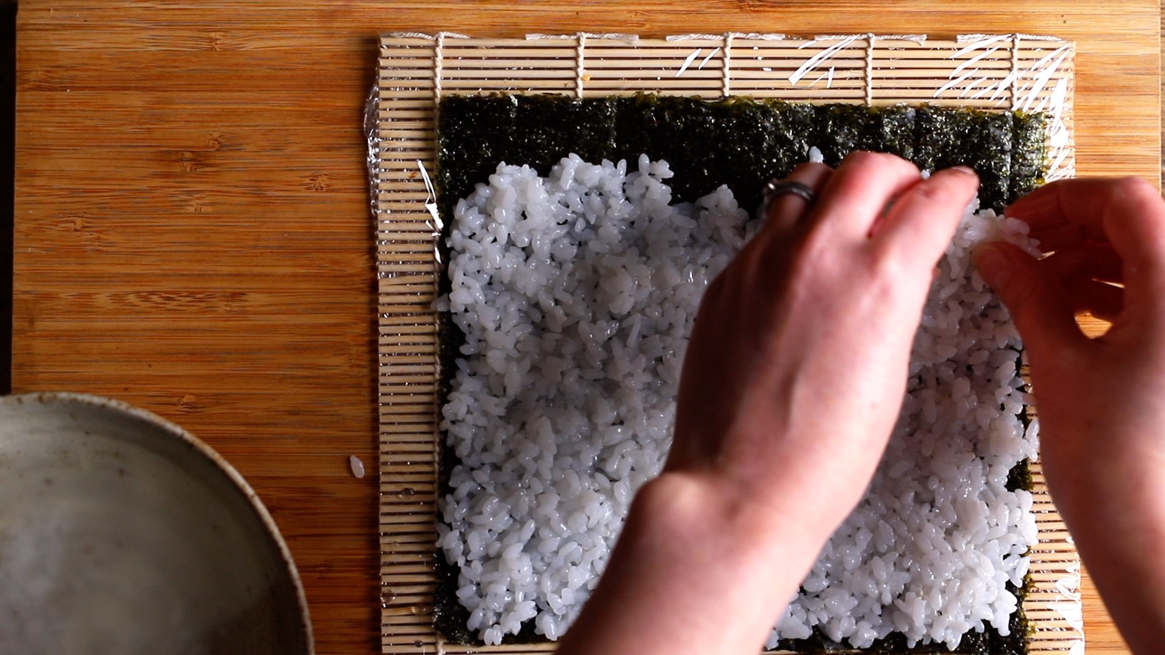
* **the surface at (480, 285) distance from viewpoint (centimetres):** 34.5
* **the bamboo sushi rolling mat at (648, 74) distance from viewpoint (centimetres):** 35.2
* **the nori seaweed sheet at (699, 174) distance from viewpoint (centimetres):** 34.9
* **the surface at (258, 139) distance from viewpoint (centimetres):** 35.8
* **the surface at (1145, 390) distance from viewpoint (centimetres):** 28.7
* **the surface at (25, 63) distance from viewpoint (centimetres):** 36.0
